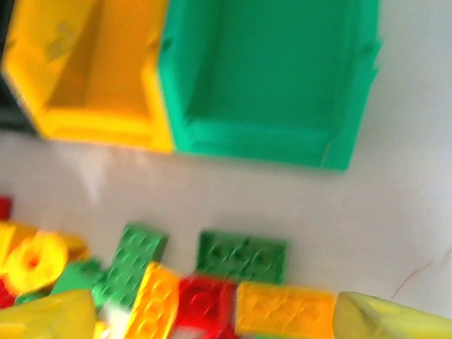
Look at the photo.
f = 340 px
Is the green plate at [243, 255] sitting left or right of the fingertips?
The green plate at [243, 255]? right.
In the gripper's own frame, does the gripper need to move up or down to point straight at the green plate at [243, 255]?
Go down.
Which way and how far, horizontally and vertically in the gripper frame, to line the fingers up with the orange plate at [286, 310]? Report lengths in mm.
Shift 48 mm right and 102 mm down.
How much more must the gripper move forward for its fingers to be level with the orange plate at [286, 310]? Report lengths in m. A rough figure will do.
0.09 m or so.
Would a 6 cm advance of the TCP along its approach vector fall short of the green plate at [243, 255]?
yes
